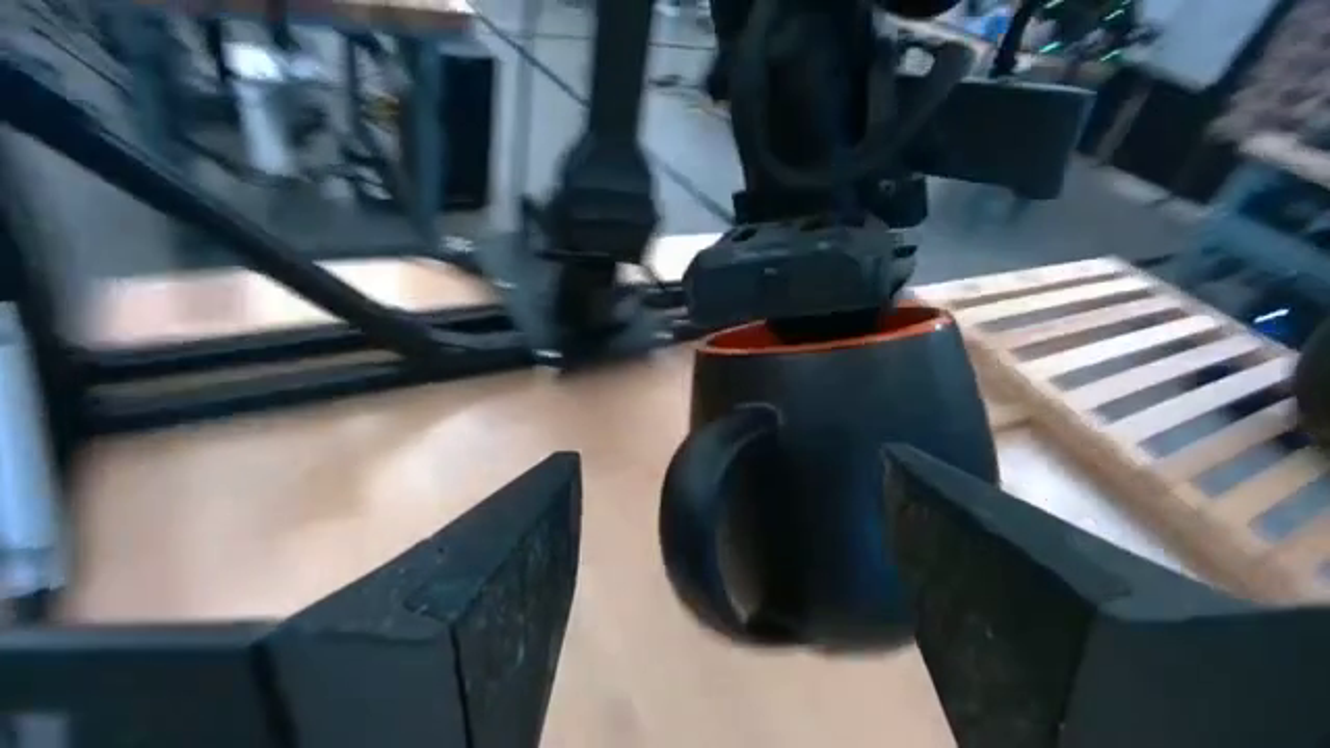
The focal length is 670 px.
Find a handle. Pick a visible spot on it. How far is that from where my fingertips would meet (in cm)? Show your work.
Where the fingertips would meet: at (728, 486), depth ≈ 10.9 cm
Handle: at (722, 449), depth ≈ 18.1 cm
Ahead = object depth - fingertip depth = 18.1 - 10.9 = 7.2 cm
Right of the fingertips ≈ 0.5 cm
Down from the fingertips ≈ 0.2 cm
Total distance = sqrt(ahead^2 + right^2 + down^2) = sqrt(7.2^2 + 0.5^2 + 0.2^2) = 7.2 cm
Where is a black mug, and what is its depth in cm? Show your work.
Location: (774, 499)
Edge pixels: (828, 343), (828, 645)
Size in the image = 645 - 343 = 302 px
Real size ≈ 8.6 cm
Depth = focal length * real size / size in the image = 670 * 8.6 / 302 = 19.1 cm
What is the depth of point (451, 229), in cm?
236.5
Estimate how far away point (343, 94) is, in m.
2.351
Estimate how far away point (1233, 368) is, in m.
0.428
